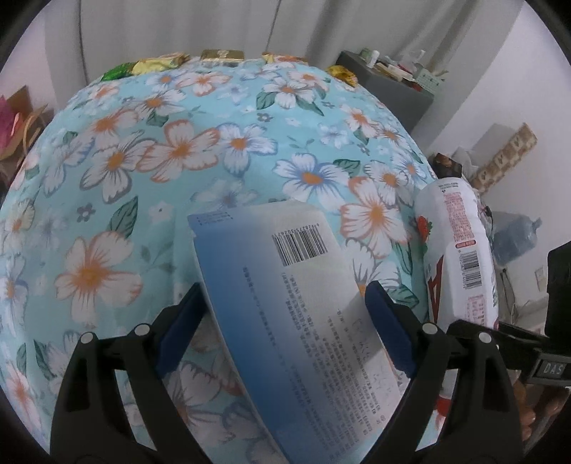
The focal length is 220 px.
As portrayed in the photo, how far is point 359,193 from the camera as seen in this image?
17.7 centimetres

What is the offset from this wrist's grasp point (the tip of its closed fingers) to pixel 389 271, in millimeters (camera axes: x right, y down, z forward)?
(75, -2, 16)

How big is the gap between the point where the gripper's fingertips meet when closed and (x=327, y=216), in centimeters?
5.8

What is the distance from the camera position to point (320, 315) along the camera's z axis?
3.49 inches

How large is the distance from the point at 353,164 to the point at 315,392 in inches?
7.33

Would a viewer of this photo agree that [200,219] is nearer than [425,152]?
Yes

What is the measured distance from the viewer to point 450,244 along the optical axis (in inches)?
5.01

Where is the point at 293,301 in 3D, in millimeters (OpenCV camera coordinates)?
(3, 31, 88)

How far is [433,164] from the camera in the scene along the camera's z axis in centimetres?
118.2

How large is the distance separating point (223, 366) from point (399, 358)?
84mm

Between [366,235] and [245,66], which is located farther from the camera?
[245,66]

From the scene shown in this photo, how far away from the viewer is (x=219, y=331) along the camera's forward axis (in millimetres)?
75

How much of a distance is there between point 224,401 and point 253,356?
0.151 feet

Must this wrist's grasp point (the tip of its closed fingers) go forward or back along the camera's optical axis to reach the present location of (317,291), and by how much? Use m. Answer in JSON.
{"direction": "back", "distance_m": 0.037}

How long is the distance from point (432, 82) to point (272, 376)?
1.50 m

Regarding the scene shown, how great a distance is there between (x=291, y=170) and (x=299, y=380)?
0.480 feet

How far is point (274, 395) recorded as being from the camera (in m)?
0.07

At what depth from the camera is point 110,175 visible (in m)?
0.13

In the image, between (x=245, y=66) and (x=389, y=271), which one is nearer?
(x=389, y=271)

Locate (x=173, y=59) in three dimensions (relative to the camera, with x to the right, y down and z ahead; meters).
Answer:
(-0.178, -0.262, 0.233)

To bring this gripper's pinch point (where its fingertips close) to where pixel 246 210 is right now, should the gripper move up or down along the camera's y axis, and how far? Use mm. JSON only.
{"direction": "up", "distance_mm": 42}

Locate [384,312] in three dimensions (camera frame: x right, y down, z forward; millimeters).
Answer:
(42, 36, 81)

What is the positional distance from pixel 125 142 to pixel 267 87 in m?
0.17

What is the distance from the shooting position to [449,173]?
1.08m

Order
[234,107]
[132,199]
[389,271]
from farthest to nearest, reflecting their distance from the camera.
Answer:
[234,107], [389,271], [132,199]

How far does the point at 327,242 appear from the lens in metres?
0.11

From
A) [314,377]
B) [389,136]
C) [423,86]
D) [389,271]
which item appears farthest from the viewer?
[423,86]
